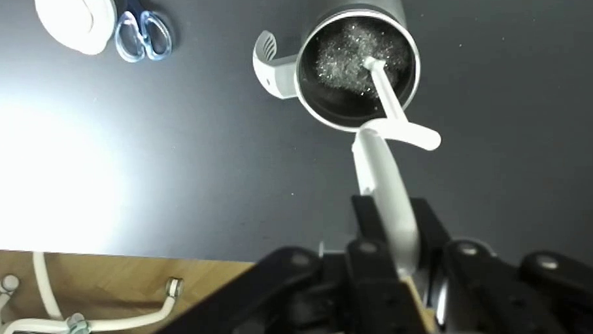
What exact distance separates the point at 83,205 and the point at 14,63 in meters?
0.213

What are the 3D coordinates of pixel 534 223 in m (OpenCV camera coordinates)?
(0.331, 0.079, 0.661)

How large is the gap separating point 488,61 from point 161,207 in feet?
1.556

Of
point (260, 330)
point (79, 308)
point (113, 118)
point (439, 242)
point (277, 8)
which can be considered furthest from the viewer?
point (79, 308)

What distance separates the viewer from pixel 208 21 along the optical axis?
1.807ft

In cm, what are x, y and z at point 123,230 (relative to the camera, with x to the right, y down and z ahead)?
(-25.8, 9.5, 72.0)

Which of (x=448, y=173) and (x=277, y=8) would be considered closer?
(x=277, y=8)

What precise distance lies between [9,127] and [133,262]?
4.065 feet

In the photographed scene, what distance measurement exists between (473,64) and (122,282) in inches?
65.61

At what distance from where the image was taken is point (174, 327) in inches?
3.74

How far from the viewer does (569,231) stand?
0.663 m

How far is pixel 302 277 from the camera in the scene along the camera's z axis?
0.114 meters

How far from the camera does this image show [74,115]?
628 mm

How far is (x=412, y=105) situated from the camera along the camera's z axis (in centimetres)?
58.3

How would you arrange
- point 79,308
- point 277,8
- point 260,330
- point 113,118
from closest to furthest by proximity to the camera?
point 260,330
point 277,8
point 113,118
point 79,308

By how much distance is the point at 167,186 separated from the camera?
67.4 cm

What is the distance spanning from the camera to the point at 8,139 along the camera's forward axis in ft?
2.145

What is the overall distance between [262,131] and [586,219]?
1.501 ft

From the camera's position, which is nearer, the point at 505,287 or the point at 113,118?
the point at 505,287

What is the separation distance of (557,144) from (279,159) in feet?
1.155

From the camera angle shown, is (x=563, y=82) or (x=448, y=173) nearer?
(x=563, y=82)

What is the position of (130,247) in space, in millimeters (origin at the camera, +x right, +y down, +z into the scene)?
(-254, 123, 736)

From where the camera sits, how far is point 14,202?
71.0 centimetres
